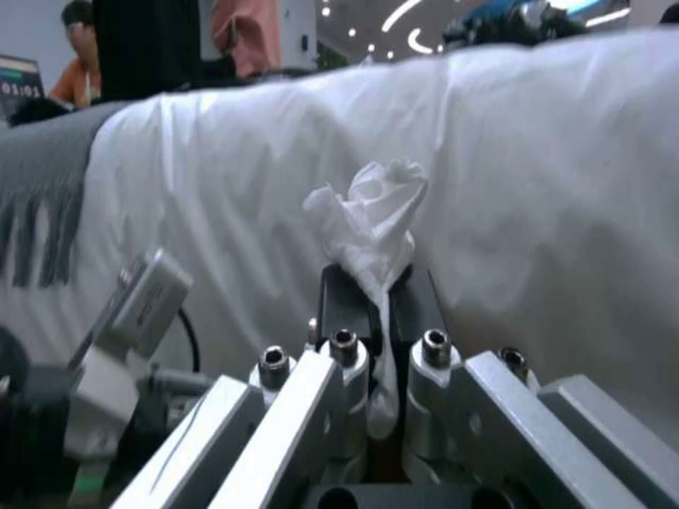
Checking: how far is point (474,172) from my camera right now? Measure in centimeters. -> I'd estimate 22.7 centimeters.
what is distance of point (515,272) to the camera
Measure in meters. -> It's 0.213 meters away.
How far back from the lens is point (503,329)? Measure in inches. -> About 8.6 inches from the camera.
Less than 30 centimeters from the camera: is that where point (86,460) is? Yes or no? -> Yes
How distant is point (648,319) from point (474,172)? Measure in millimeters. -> The distance is about 111 millimeters.
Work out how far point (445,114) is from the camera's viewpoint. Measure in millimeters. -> Maybe 243 millimeters.
